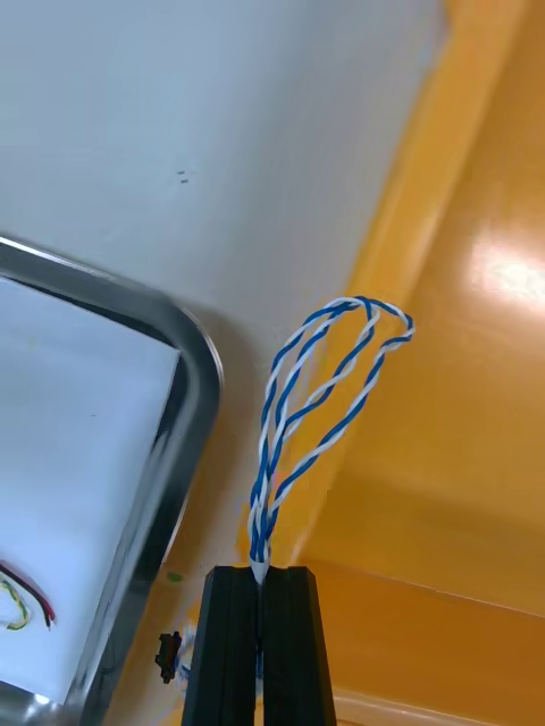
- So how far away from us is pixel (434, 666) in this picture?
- 188 mm
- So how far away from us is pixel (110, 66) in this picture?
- 169 mm
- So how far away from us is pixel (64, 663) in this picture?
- 236 mm
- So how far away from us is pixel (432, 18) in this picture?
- 169 mm
